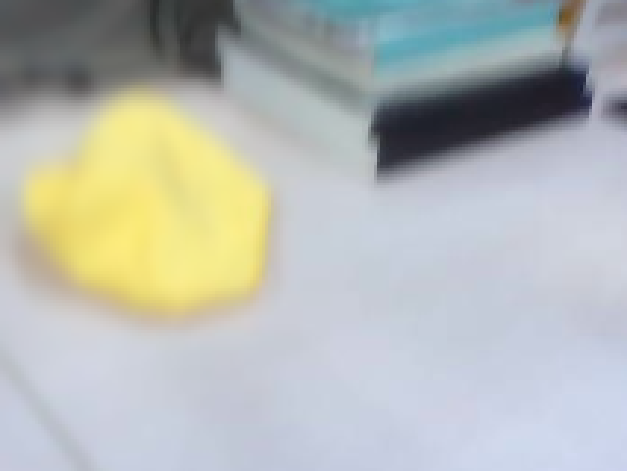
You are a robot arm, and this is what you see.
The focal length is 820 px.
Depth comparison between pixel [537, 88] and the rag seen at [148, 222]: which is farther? pixel [537, 88]
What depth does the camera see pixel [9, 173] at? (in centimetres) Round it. 59
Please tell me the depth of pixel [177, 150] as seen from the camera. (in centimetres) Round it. 58
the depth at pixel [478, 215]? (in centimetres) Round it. 62
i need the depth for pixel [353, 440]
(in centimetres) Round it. 41
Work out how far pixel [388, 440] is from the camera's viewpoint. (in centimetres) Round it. 41
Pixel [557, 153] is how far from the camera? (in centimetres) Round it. 74
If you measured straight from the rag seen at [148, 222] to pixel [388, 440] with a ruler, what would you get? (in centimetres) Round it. 19
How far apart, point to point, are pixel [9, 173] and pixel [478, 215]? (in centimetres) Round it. 35
